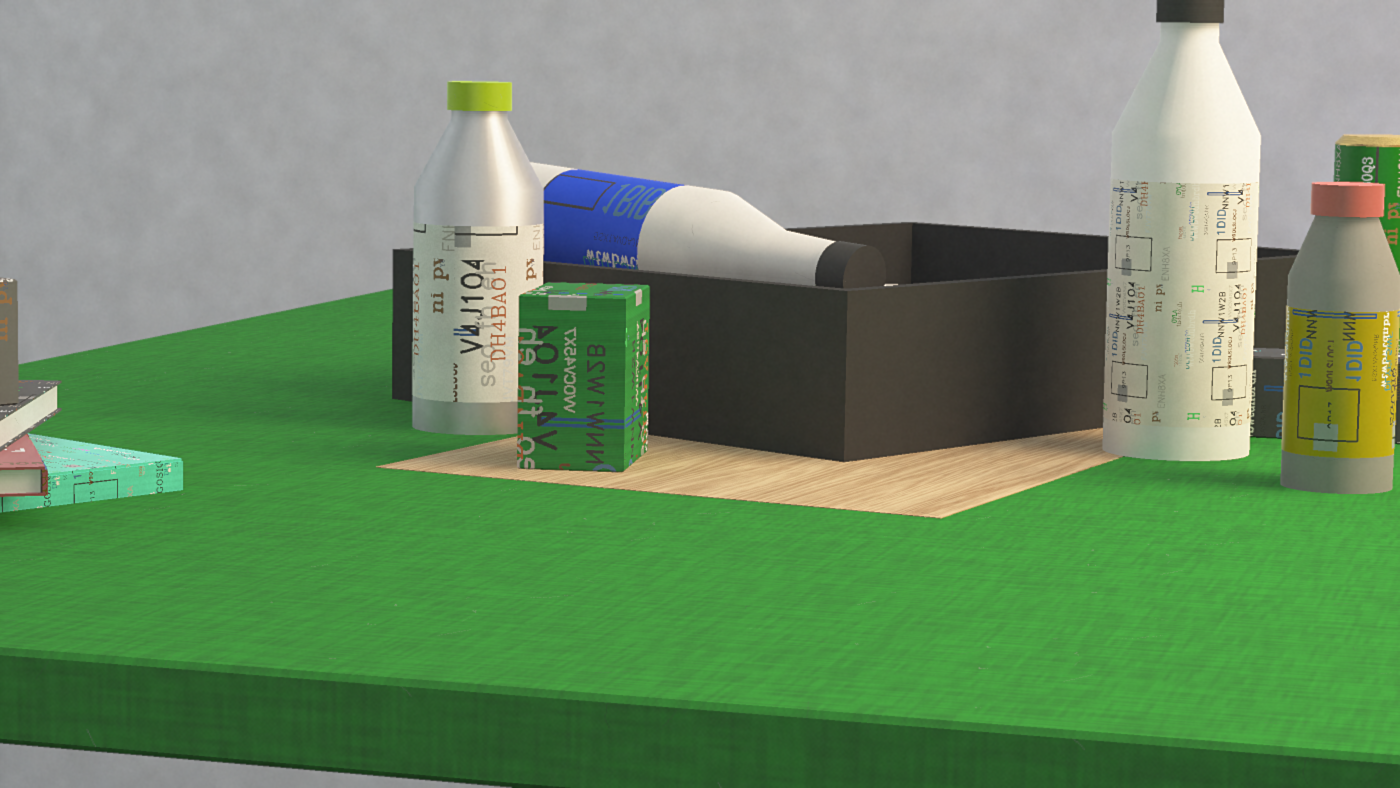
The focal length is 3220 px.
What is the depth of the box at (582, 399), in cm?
137.8
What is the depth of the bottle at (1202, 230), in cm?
142.4
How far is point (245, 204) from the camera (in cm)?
434.6
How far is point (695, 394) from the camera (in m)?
1.465
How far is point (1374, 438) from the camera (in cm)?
133.7
